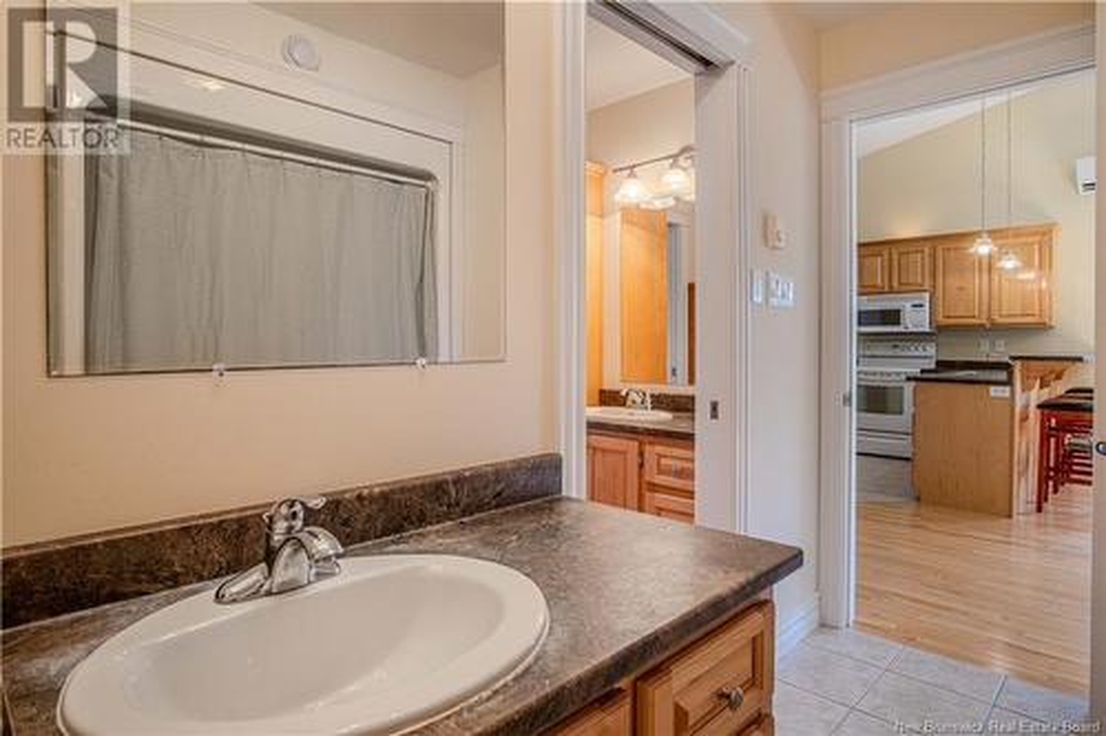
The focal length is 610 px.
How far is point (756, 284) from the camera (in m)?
2.12
